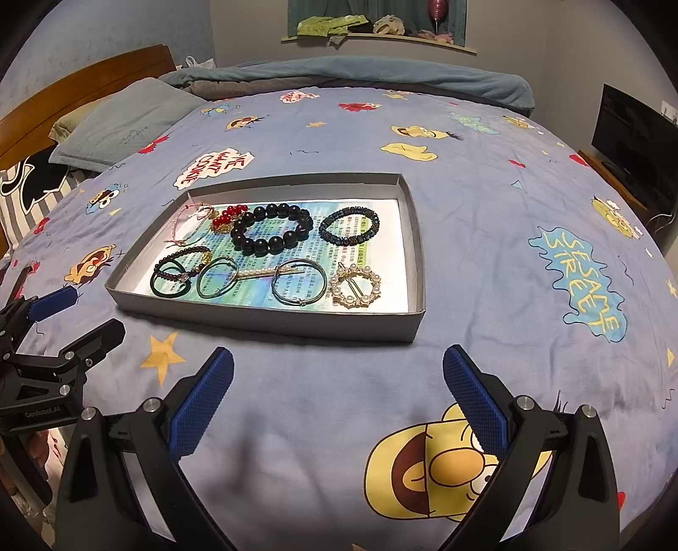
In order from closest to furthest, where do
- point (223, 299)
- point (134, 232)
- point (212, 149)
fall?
1. point (223, 299)
2. point (134, 232)
3. point (212, 149)

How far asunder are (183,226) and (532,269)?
0.421m

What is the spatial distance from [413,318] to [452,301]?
6.7 cm

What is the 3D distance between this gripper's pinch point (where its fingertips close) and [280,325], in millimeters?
56

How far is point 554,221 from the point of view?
0.259 m

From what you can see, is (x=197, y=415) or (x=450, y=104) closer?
(x=197, y=415)

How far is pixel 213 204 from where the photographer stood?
0.325 meters

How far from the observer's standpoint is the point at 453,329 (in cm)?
17.7

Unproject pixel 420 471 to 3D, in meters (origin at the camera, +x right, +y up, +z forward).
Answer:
(0.052, -0.118, 0.120)

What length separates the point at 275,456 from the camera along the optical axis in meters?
0.136

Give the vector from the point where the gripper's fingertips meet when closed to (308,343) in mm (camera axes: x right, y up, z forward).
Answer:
(-20, -9, 49)

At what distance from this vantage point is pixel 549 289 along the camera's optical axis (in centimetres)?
19.5

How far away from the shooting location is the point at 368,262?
0.748 ft

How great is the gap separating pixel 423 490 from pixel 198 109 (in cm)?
130.3

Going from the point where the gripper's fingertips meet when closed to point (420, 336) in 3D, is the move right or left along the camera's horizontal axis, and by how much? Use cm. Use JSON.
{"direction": "right", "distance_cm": 5.9}

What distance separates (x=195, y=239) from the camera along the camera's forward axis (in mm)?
279

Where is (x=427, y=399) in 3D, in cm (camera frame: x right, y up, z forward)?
(5.8, -7.6, 14.5)

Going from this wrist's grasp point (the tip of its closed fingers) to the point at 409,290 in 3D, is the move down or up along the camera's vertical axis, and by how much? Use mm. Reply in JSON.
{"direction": "up", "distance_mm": 26}

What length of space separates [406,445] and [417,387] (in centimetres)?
3.9

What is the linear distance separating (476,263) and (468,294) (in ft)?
0.137

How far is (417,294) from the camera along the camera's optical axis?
17.4 cm

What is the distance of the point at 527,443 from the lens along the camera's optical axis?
4.2 centimetres

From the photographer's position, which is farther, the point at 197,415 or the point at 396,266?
the point at 396,266

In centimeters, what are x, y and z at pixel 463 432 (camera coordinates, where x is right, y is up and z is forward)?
(8.2, -9.8, 13.1)

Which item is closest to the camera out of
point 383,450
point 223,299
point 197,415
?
point 197,415

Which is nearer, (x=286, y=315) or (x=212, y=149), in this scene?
(x=286, y=315)

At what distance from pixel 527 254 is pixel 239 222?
319 mm
